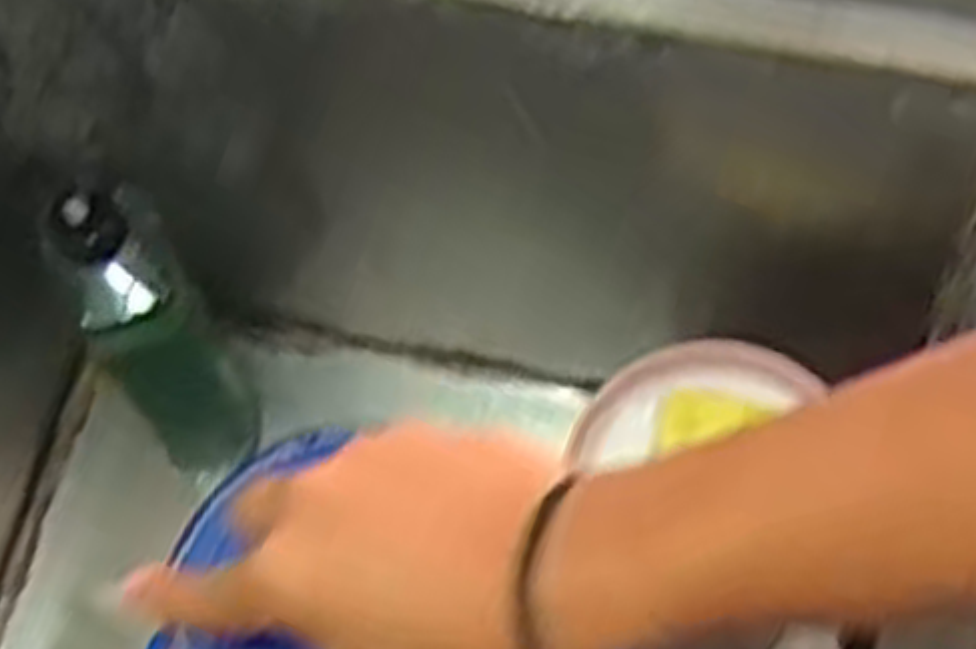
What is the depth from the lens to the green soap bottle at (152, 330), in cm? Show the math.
Edges: (59, 192), (235, 467)
Actual size parallel to the image plane ≈ 18.2 cm
Size in the image = √((235 - 59)² + (467 - 192)²) = 326 px
Focal length ≈ 1550 px
Distance from the camera = focal length · actual size / size in the image = 1550 · 18.2 / 326 = 86.5 cm
